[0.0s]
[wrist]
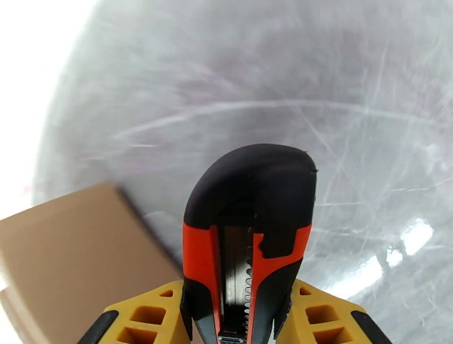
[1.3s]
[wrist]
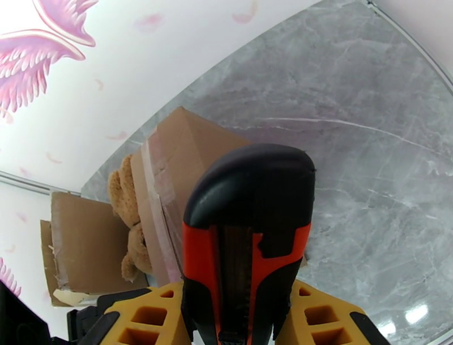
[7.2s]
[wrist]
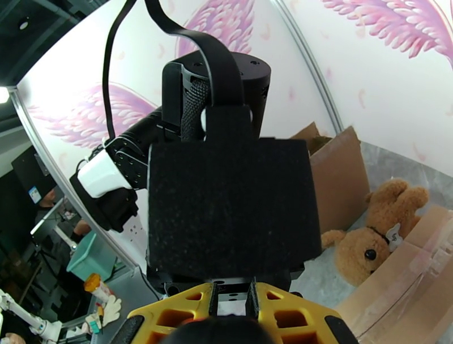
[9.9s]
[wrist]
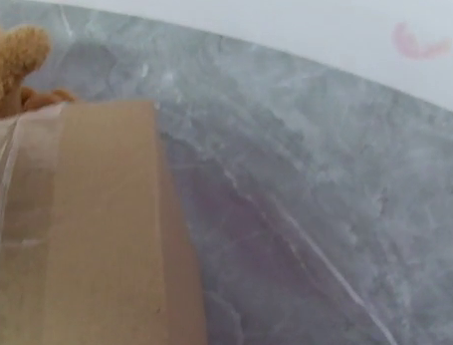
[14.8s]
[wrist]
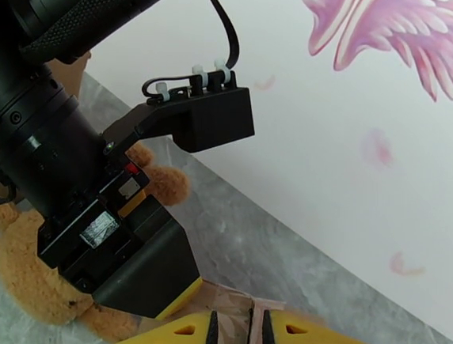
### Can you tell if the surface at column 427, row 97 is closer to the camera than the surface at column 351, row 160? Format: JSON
{"result": true}

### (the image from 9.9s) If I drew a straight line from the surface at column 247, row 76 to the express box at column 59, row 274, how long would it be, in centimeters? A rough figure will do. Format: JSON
{"result_cm": 36}

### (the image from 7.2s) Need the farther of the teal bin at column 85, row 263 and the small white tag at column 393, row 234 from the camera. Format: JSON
{"result": "teal bin"}

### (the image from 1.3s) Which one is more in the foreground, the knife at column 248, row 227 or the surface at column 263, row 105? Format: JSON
{"result": "knife at column 248, row 227"}

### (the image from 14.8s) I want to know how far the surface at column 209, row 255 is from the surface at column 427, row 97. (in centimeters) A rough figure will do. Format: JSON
{"result_cm": 37}

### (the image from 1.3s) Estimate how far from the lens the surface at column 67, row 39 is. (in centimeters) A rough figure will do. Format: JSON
{"result_cm": 34}

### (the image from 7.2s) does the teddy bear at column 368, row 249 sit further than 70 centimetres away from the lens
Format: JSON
{"result": false}

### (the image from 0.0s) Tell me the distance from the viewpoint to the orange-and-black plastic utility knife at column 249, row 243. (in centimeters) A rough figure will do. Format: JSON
{"result_cm": 7}

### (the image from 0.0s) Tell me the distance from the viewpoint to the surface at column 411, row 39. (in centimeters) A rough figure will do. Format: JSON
{"result_cm": 12}

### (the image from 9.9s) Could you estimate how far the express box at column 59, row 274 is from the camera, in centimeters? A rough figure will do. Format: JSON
{"result_cm": 14}

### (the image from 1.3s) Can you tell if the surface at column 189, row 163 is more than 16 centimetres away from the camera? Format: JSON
{"result": true}

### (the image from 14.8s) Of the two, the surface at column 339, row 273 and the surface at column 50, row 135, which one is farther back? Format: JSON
{"result": "surface at column 339, row 273"}

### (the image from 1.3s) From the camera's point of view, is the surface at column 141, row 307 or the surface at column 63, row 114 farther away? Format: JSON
{"result": "surface at column 63, row 114"}

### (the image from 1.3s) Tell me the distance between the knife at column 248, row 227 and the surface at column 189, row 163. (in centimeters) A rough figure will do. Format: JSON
{"result_cm": 20}

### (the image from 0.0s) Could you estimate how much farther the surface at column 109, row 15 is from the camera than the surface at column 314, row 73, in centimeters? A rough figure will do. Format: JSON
{"result_cm": 8}

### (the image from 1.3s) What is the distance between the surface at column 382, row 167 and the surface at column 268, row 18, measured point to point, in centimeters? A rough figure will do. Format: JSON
{"result_cm": 40}

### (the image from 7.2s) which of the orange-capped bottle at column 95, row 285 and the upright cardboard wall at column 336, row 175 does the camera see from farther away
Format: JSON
{"result": "orange-capped bottle"}

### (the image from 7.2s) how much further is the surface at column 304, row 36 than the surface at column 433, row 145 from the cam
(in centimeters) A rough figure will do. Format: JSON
{"result_cm": 29}

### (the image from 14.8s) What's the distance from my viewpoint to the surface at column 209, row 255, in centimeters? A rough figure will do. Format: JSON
{"result_cm": 45}

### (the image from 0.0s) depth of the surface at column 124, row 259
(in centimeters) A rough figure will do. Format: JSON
{"result_cm": 20}

